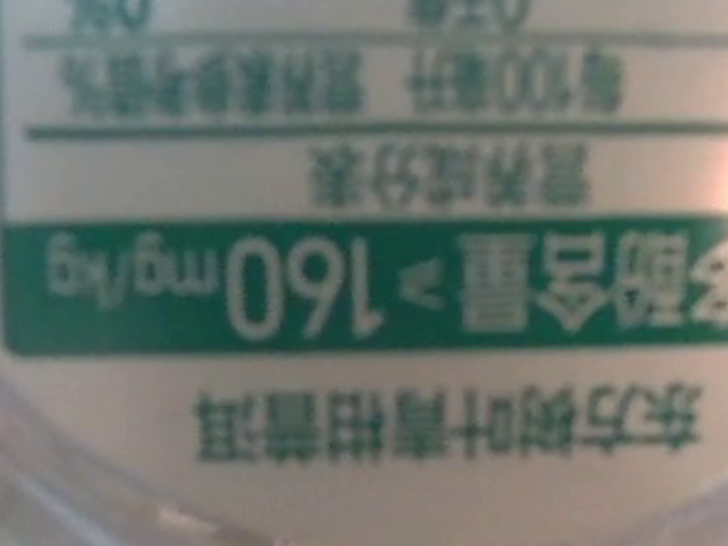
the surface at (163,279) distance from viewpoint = 2.2 inches
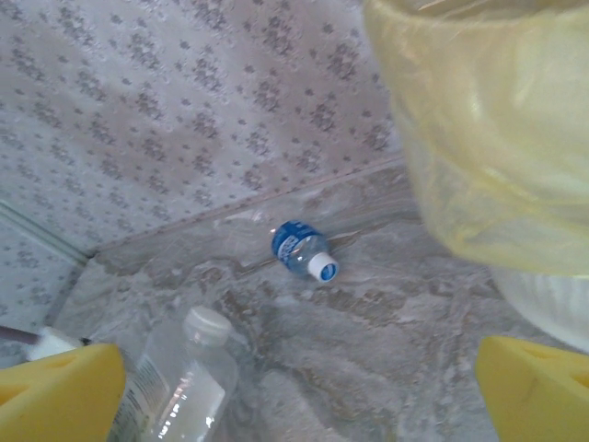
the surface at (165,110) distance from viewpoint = 21.5 inches
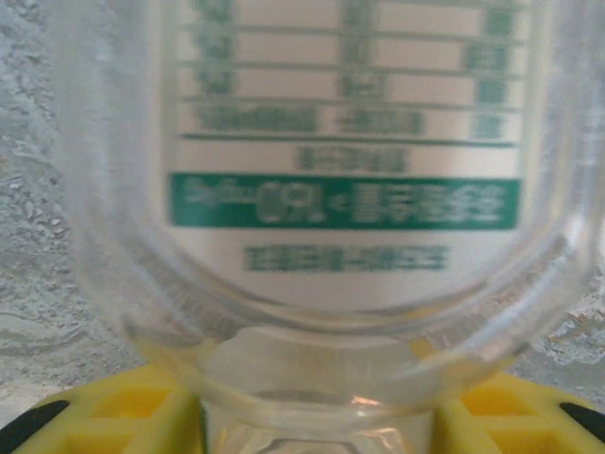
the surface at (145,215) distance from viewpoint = 3.3 inches
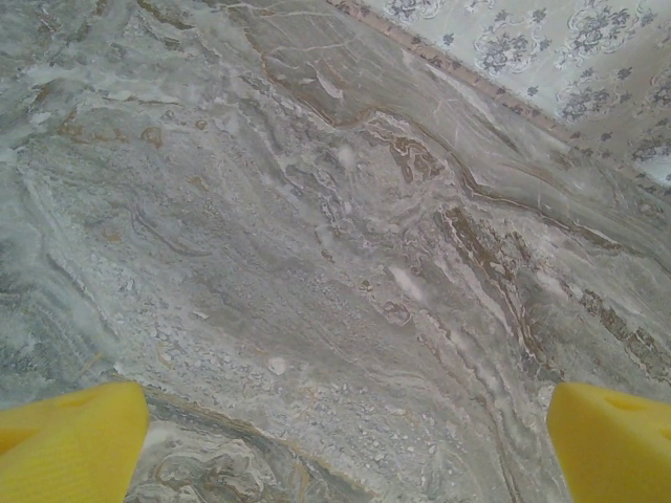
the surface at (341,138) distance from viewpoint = 13.1 inches
